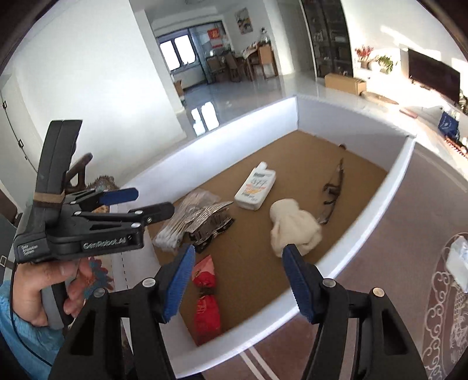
Question: With y pointing up, when moving the mouse from the red wrapped packet seen at (x=206, y=307) to the striped bow, is the vertical offset negative or positive?
Answer: positive

Question: Would a camera move just long enough to touch the white bottle seen at (x=256, y=187) be too short to touch the red wrapped packet seen at (x=206, y=307)?
Answer: no

